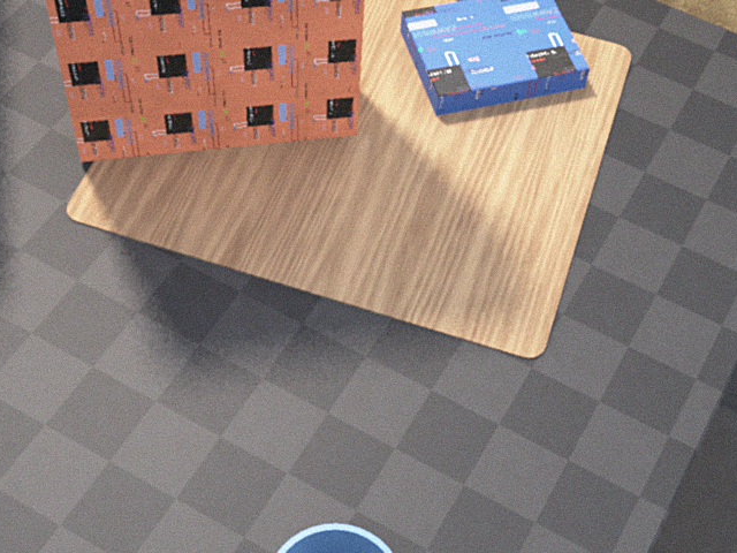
Euclidean distance pixel 226,363 to the box at 492,52	30.9 centimeters
pixel 546,74 / pixel 439,72 distance	7.7 centimeters
the box at 492,52 camera range	91.6 centimeters
pixel 226,363 camera distance	78.5 centimeters
pixel 546,74 z distance from camera	90.7 centimeters
distance from camera to pixel 439,72	90.3 centimeters
camera-to-pixel 209,399 distance	77.1 centimeters
